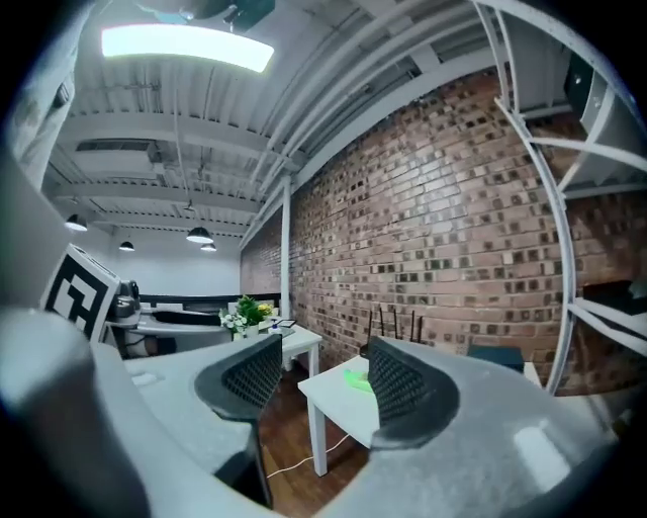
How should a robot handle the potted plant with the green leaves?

Grip it gently by its base and keep it upright so the leaves and flowers aren't crushed.

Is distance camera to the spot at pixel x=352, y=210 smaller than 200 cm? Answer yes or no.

yes

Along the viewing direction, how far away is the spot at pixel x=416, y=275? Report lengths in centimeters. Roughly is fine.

74 cm

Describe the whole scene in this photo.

It is an indoor workspace with a brick wall on the right, white beams and ducts across the ceiling, and black pendant lamps in the background. White tables stand on a wooden floor, with some greenery and flowers on one of them. Two dark, textured gripper fingers reach in from the bottom of the view.

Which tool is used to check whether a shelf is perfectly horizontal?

A spirit level

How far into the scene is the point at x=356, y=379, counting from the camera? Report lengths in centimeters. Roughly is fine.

46 cm

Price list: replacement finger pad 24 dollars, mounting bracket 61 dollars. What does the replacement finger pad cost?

24 dollars

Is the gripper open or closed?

The gripper is open, with a clear gap between its two fingers.

